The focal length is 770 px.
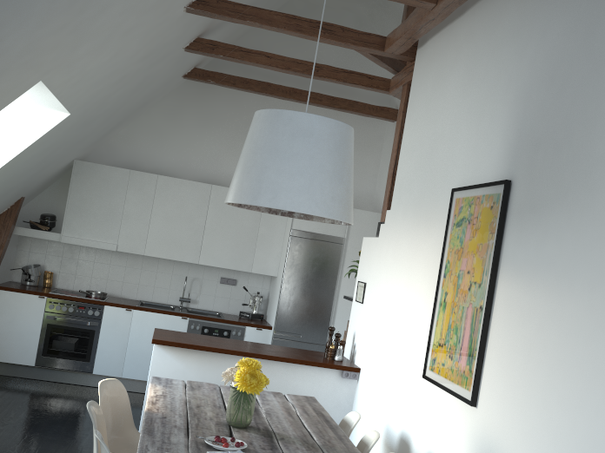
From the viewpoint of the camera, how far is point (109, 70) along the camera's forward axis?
614 cm

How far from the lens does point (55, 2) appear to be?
406 cm

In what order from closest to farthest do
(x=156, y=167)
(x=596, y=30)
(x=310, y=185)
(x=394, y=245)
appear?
(x=596, y=30), (x=310, y=185), (x=394, y=245), (x=156, y=167)

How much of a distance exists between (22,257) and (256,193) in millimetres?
5756

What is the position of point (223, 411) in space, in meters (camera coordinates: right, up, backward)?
(-0.45, -1.07, -4.43)

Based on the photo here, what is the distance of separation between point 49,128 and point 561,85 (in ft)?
14.4

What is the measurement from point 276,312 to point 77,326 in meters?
2.10

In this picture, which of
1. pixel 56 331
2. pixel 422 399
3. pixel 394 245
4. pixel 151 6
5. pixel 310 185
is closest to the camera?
pixel 310 185

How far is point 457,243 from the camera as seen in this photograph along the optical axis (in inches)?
177

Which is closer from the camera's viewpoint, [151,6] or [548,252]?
[548,252]

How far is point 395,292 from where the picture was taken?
5672 mm

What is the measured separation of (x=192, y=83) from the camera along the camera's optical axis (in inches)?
359

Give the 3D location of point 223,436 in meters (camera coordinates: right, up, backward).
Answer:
(-0.38, -1.03, -3.76)

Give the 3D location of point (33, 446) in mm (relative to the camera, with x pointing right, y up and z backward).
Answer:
(-2011, -1650, -5811)

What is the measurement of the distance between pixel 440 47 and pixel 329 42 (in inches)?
40.5

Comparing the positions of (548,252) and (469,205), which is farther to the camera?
(469,205)

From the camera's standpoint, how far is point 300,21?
6170mm

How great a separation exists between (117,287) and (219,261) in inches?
49.8

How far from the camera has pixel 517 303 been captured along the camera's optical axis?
3651 millimetres

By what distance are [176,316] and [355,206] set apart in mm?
2571

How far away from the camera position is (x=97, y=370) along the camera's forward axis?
8.18 meters

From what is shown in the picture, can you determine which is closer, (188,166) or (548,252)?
(548,252)

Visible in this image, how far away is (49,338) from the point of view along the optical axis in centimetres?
810
